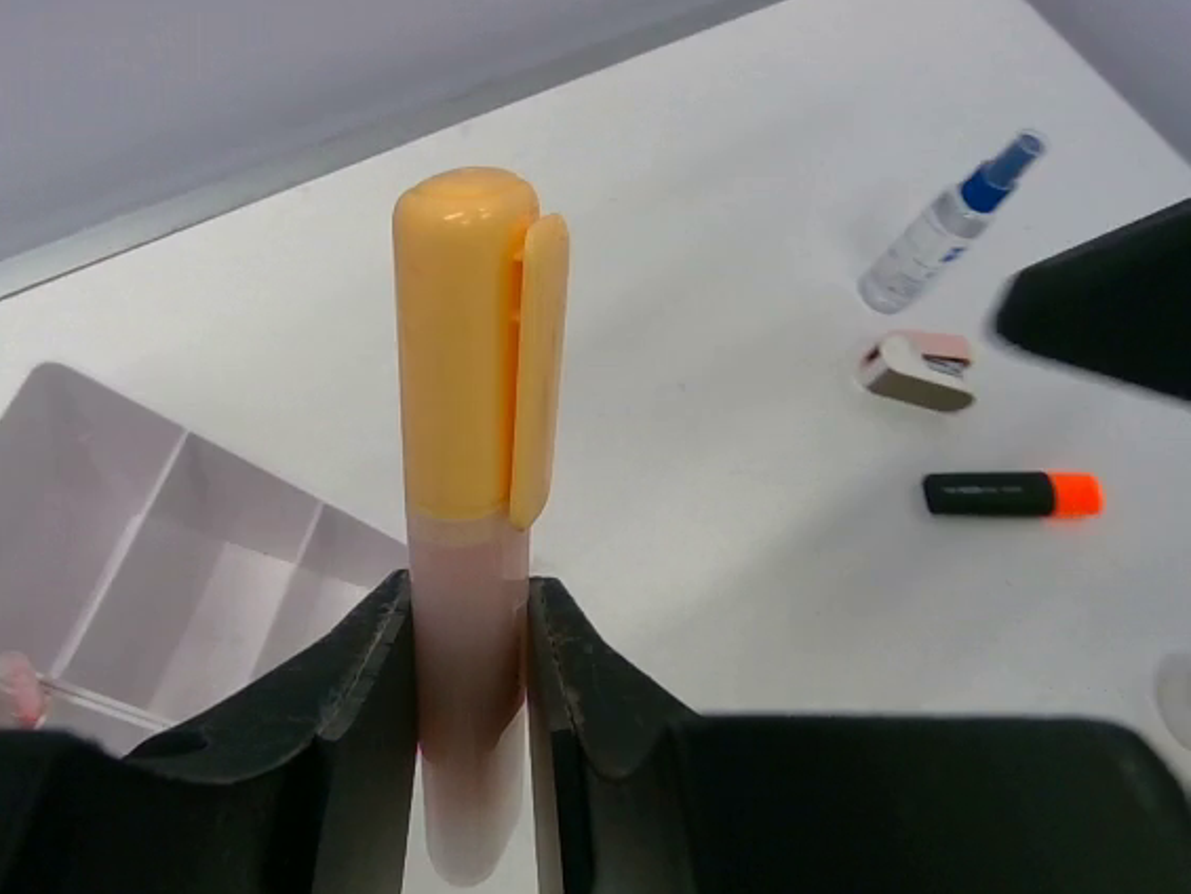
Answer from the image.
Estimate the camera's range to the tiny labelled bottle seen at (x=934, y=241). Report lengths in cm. roughly 45.6 cm
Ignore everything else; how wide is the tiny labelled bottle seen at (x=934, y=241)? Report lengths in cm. roughly 3.1 cm
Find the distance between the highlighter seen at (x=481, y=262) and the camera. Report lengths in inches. roughly 3.6 in
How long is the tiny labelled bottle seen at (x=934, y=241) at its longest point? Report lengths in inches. roughly 5.1 in
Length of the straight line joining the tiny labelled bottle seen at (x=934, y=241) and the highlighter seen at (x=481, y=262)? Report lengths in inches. roughly 17.8 in
